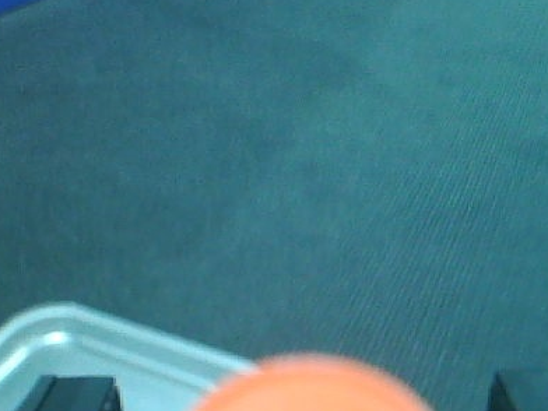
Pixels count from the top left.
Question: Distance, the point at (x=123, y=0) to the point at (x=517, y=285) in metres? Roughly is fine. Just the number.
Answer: 0.41

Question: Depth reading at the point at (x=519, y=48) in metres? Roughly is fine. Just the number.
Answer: 0.48

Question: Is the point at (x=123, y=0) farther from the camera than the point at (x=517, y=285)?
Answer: Yes.

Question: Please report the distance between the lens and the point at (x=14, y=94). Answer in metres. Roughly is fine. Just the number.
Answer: 0.41

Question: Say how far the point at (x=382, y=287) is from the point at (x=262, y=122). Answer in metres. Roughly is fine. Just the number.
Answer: 0.15

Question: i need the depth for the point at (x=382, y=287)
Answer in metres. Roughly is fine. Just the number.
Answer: 0.27

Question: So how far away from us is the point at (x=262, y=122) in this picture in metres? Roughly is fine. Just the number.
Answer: 0.39

